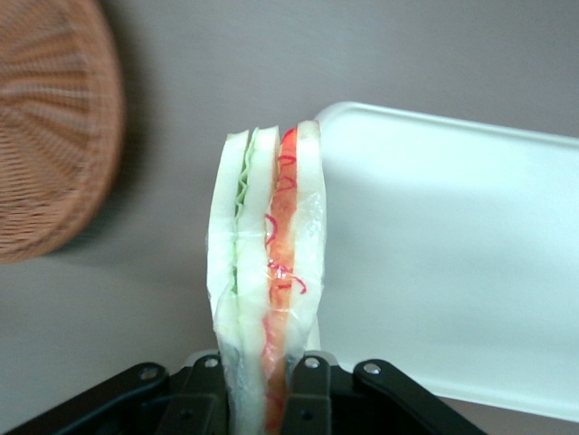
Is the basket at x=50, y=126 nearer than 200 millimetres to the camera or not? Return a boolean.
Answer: False
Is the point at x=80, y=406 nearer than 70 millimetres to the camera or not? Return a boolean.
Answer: False
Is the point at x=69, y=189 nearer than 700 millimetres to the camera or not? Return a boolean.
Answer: True
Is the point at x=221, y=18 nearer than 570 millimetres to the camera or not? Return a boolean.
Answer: True
